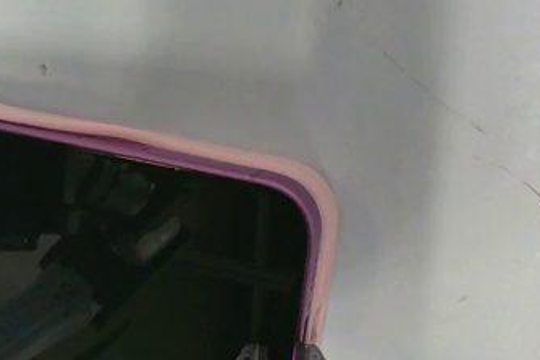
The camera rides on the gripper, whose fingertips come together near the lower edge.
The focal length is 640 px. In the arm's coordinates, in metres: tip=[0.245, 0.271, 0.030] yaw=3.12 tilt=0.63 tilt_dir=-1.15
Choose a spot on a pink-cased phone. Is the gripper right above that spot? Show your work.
Pink-cased phone: pixel (283, 175)
Where the gripper would land: (284, 329)
Error right in the picture ≈ -0.002 m
Error up in the picture ≈ 0.038 m
Picture right, in the arm's axes = (cos(yaw), sin(yaw)) = (cos(3.12), sin(3.12)) = (-1.000, 0.022)
Picture up, in the arm's axes = (-sin(yaw), cos(yaw)) = (-0.022, -1.000)
Move = error right × picture right + error up × picture up = -0.002 × (-1.000, 0.022) + 0.038 × (-0.022, -1.000) = (0.001, -0.038) m
Target = tip + move = (0.245, 0.271) + (0.001, -0.038) = (0.246, 0.233) m
Distance to move = √(0.001² + (-0.038)²) = 0.038 m
Lined up (within 0.02 m)? 0.038 ≥ 0.02, so no
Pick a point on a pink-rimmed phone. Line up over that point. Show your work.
Pink-rimmed phone: pixel (86, 259)
Where the gripper would land: (284, 329)
Error right in the picture ≈ -0.053 m
Error up in the picture ≈ 0.015 m
Picture right, in the arm's axes = (cos(yaw), sin(yaw)) = (cos(3.12), sin(3.12)) = (-1.000, 0.022)
Picture up, in the arm's axes = (-sin(yaw), cos(yaw)) = (-0.022, -1.000)
Move = error right × picture right + error up × picture up = -0.053 × (-1.000, 0.022) + 0.015 × (-0.022, -1.000) = (0.053, -0.016) m
Target = tip + move = (0.245, 0.271) + (0.053, -0.016) = (0.298, 0.255) m
Distance to move = √(0.053² + (-0.016)²) = 0.055 m
Lined up before moving (within 0.02 m)? 0.055 ≥ 0.02, so no
